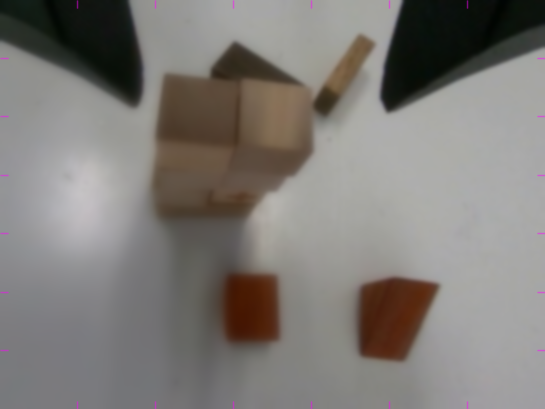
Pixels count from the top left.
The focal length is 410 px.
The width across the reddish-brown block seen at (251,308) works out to 3 cm.
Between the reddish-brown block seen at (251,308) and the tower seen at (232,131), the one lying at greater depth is the reddish-brown block.
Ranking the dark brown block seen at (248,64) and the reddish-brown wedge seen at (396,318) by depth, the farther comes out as the dark brown block.
